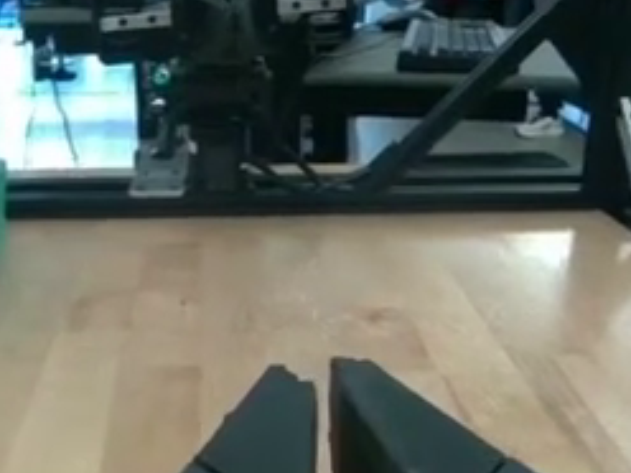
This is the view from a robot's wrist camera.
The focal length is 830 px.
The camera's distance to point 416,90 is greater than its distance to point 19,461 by 69 centimeters.
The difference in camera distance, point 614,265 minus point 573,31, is -10 centimeters.
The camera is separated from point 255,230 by 71 centimeters.
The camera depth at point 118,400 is 45 centimeters.
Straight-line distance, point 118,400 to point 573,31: 53 centimeters.
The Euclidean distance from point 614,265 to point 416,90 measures 49 centimeters.
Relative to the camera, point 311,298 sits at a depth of 58 centimeters.
